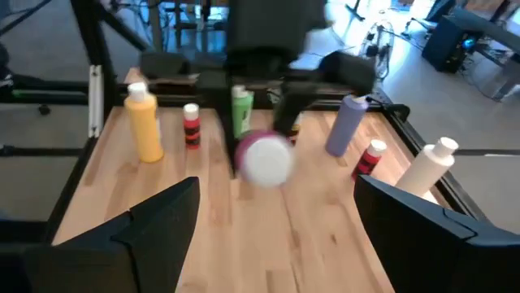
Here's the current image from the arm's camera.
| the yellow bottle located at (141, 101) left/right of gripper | left |
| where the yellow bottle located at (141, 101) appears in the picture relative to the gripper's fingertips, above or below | above |
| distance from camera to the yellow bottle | 441 mm |
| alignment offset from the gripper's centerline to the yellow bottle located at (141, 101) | left 206 mm, down 33 mm |
